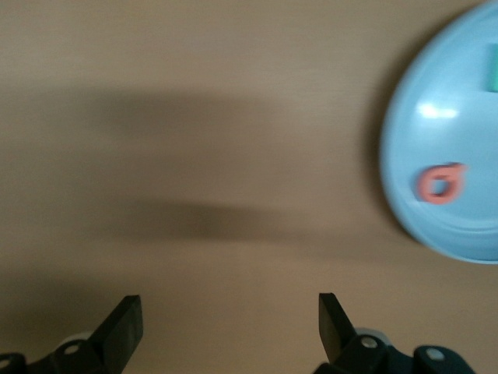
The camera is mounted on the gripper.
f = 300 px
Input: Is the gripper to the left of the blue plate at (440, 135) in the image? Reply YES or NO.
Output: YES
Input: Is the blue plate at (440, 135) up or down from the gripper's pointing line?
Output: up
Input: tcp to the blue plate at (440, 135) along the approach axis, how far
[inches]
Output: 3.1 in
